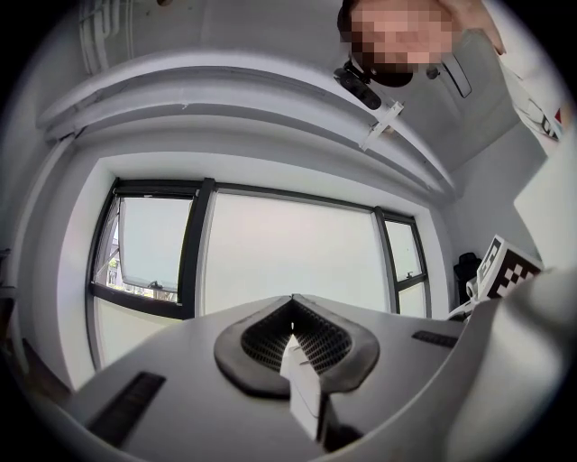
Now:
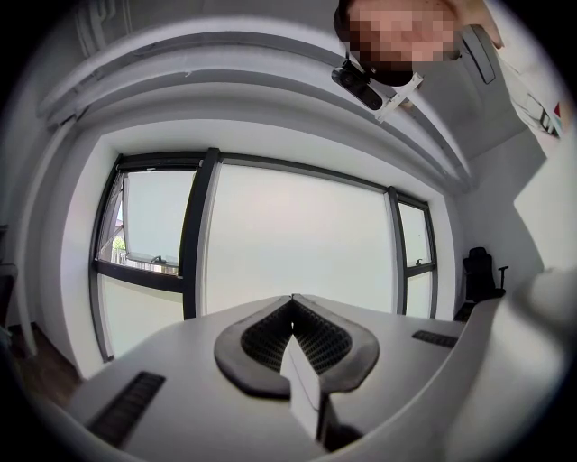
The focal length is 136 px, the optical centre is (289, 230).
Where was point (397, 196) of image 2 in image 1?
[383, 214]
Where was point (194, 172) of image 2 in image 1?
[191, 201]
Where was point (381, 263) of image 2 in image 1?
[372, 279]
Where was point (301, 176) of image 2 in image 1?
[292, 202]
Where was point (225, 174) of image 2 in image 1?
[221, 202]
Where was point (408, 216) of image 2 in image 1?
[395, 232]
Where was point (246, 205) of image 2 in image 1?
[241, 232]
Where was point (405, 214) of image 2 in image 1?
[392, 230]
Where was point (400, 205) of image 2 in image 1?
[387, 222]
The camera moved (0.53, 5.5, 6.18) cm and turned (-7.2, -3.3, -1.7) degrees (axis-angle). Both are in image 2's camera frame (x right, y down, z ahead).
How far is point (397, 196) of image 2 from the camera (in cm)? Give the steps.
Match in image 1: (383, 214)
Lens distortion: too large to triangulate
Depth ≈ 120.7 cm
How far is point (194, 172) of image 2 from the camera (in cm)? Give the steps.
Match in image 1: (191, 201)
Lens distortion: too large to triangulate
Depth ≈ 77.5 cm
